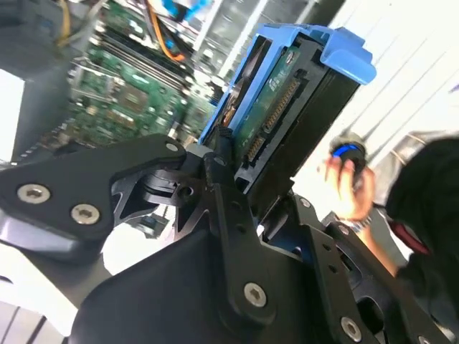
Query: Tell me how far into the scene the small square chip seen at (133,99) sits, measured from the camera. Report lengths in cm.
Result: Approximately 47.2 cm.
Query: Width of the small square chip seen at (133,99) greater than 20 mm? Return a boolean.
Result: True
